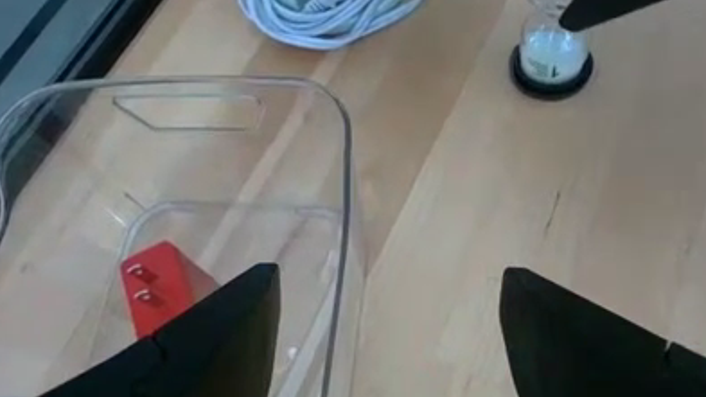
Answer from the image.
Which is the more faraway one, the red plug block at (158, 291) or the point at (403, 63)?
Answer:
the point at (403, 63)
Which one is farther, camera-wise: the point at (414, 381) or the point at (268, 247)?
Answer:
the point at (268, 247)
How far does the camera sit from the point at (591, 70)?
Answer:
about 34.1 centimetres
